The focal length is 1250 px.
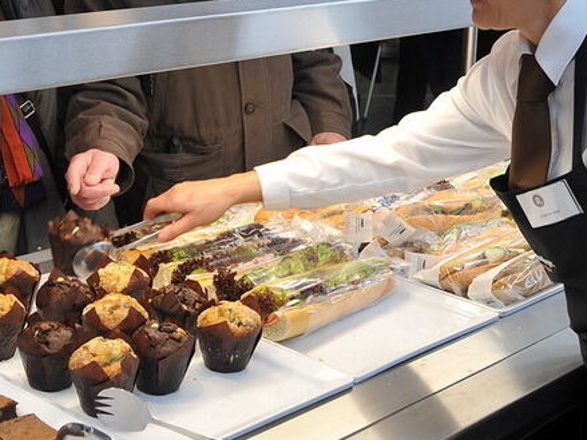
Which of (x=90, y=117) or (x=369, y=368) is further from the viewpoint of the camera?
(x=90, y=117)

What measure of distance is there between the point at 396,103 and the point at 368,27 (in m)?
4.18

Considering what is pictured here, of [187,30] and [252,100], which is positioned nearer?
[187,30]

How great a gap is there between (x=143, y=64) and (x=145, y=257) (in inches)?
25.7

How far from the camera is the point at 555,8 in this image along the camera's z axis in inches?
67.1

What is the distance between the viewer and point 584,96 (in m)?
1.68

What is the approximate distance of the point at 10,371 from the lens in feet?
5.62

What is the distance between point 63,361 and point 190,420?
0.62 ft

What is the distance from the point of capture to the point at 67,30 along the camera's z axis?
1339mm

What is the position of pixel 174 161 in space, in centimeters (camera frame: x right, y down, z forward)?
(-26, -13, 275)

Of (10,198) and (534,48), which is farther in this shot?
(10,198)

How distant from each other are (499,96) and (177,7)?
620 millimetres

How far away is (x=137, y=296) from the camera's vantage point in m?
1.88

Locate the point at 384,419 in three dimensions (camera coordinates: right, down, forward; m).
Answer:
(0.12, 0.27, 1.69)

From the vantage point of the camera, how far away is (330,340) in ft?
6.25

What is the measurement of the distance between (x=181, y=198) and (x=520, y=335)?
59 centimetres

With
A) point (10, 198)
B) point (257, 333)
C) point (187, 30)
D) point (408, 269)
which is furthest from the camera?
point (10, 198)

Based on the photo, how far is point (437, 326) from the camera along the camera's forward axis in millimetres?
1978

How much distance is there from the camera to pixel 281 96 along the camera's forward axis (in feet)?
9.26

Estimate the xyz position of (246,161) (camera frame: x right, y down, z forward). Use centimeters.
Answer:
(-10, -13, 278)

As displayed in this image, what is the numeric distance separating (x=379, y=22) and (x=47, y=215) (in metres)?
1.10

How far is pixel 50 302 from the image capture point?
5.94ft

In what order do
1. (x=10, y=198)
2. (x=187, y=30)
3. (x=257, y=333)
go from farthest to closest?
(x=10, y=198)
(x=257, y=333)
(x=187, y=30)
